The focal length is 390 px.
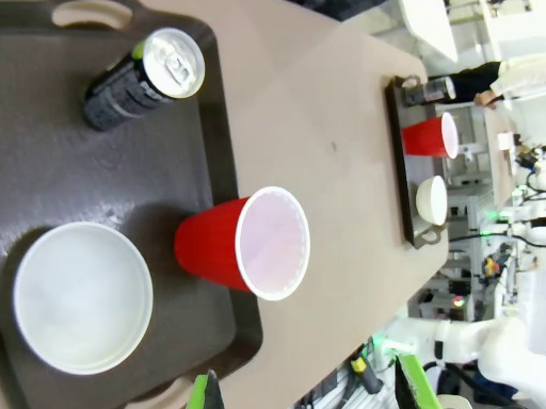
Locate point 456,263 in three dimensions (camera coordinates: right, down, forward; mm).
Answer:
(1423, 445, 2741)

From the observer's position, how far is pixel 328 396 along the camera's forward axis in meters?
0.814

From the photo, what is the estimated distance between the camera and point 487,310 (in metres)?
2.400

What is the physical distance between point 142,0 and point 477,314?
3089 millimetres

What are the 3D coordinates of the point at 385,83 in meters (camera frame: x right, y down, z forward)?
(0.244, -0.269, 0.801)

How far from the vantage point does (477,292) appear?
7.957 ft

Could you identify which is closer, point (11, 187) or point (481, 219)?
point (11, 187)

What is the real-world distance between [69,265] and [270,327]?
0.277 metres

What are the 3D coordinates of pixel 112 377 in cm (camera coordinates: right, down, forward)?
(-14.9, 15.6, 30.9)

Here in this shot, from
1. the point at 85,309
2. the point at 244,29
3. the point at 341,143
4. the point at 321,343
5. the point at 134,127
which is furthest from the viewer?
the point at 341,143

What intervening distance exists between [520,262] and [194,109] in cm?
332.6

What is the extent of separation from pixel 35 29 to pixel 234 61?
0.250 m

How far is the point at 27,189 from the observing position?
27.0cm

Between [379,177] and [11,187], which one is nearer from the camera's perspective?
[11,187]

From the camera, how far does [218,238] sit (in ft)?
1.023

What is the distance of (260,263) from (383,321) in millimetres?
449

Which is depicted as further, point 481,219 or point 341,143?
point 481,219

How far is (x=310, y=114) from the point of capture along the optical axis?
1.897 feet

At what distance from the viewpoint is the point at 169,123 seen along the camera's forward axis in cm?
38.2

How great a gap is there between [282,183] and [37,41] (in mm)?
347

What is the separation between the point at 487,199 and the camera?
2.655 metres

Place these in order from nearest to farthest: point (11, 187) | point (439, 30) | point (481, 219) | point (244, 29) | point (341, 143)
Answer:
point (11, 187), point (244, 29), point (341, 143), point (439, 30), point (481, 219)

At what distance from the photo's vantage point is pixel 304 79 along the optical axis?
1.876 feet
